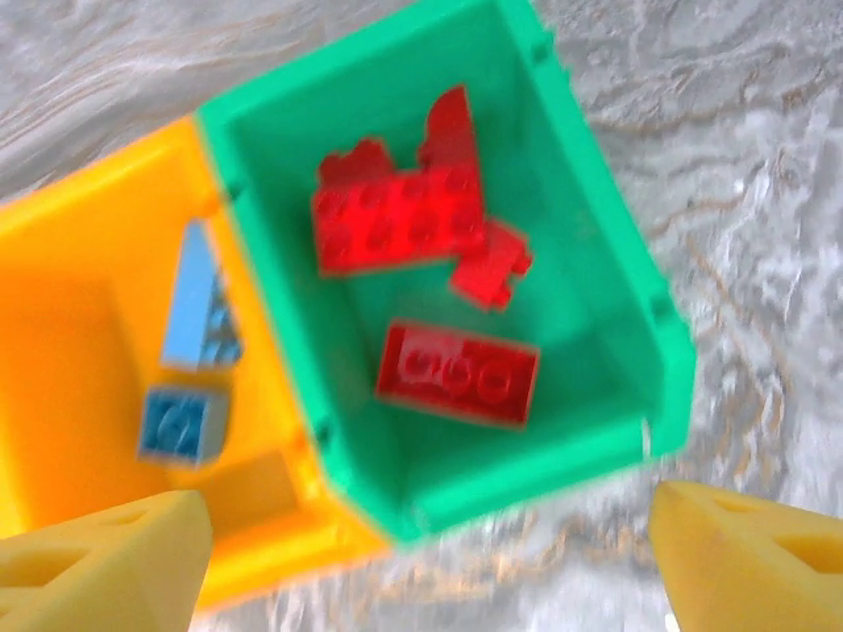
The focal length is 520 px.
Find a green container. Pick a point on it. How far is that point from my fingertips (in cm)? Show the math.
Where the fingertips would meet: pixel (429, 511), depth ≈ 9.3 cm
Green container: pixel (527, 481), depth ≈ 19.7 cm
Ahead = object depth − fingertip depth = 19.7 − 9.3 = 10.4 cm
Right of the fingertips ≈ 3.9 cm
Down from the fingertips ≈ 2.8 cm
Total distance = √(ahead² + right² + down²) = √(10.4² + 3.9² + 2.8²) = 11.5 cm
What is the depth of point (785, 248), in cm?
22.0
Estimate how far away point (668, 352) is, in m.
0.15
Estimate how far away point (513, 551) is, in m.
0.23
